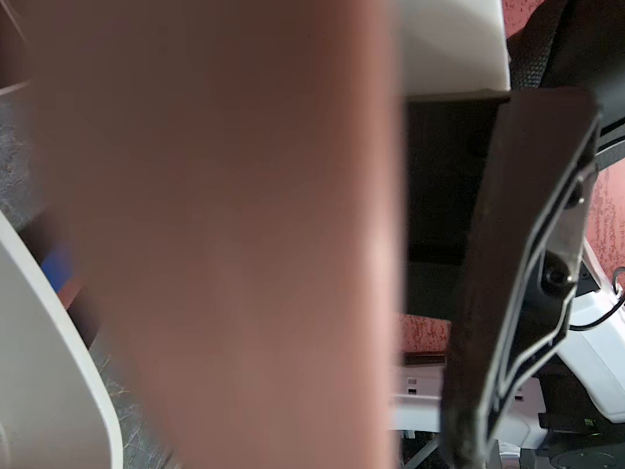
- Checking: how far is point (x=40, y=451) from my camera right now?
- Around 239 mm.
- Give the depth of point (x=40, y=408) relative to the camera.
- Around 234 mm.
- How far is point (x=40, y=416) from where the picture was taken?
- Around 235 mm.
